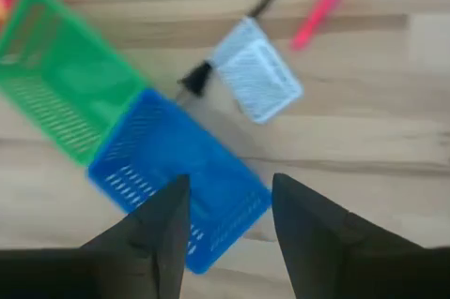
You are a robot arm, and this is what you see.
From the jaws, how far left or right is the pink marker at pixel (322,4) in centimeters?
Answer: right by 9.8
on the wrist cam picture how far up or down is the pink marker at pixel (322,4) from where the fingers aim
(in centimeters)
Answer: up by 7.1
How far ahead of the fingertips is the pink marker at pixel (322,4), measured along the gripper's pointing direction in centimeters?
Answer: 20.7
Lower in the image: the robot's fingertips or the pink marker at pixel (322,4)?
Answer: the robot's fingertips
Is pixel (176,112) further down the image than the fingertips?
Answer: no
